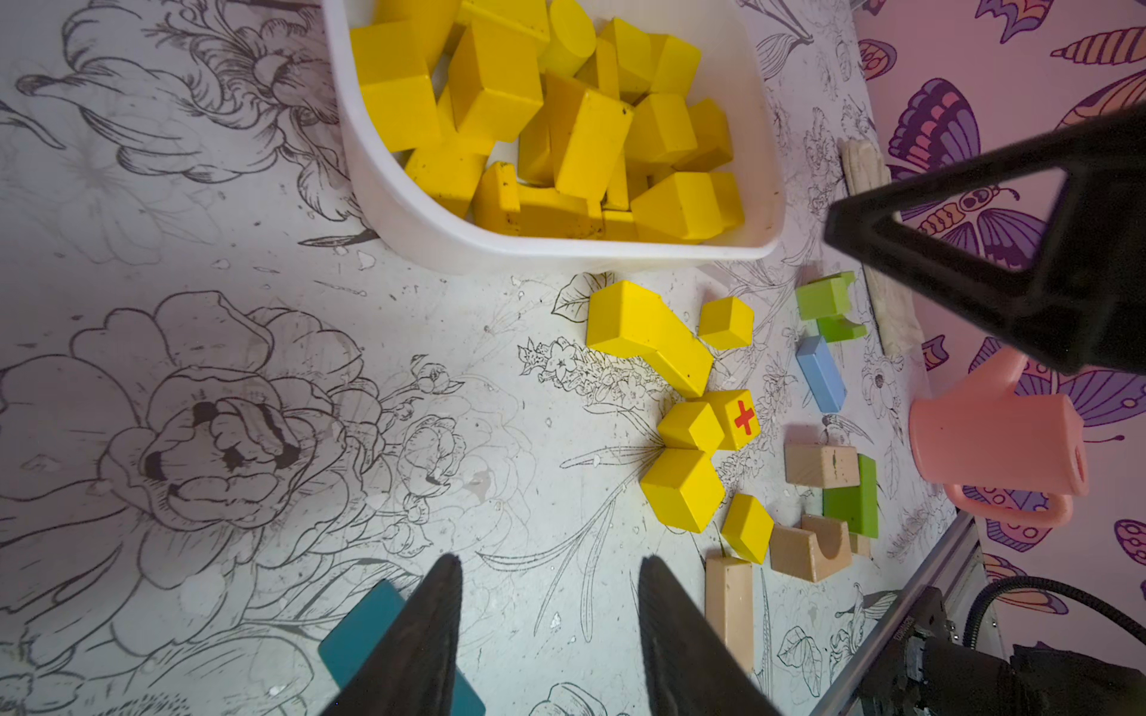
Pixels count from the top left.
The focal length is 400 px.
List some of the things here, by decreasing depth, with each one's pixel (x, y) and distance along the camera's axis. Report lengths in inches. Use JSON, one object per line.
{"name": "pink watering can", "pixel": [979, 432], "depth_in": 17.2}
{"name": "blue wooden block", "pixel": [814, 357], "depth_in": 13.7}
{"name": "green wooden block", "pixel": [857, 506], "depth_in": 13.0}
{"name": "natural wooden block", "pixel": [823, 466], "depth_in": 11.9}
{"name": "yellow wooden block", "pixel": [727, 323], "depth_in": 10.6}
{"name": "yellow wooden block", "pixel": [747, 527], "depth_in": 10.4}
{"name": "yellow wooden block", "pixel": [734, 410], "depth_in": 9.8}
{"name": "yellow wooden block", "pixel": [714, 149], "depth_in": 9.7}
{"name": "natural wooden block", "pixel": [729, 602], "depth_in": 9.6}
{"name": "yellow wooden block", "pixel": [676, 62], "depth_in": 9.6}
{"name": "yellow wooden block", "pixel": [632, 45], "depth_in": 9.3}
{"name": "yellow wooden block", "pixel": [687, 425], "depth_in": 9.2}
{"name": "yellow wooden block", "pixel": [683, 488], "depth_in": 8.4}
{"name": "yellow wooden block", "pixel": [573, 39], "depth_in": 8.2}
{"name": "yellow wooden block", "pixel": [684, 206], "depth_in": 7.6}
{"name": "yellow wooden block", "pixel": [589, 128], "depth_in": 7.0}
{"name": "yellow wooden block", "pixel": [494, 82], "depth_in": 6.3}
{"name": "yellow wooden block", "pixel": [397, 89], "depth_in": 5.7}
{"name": "blue wooden block", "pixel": [348, 645], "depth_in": 5.6}

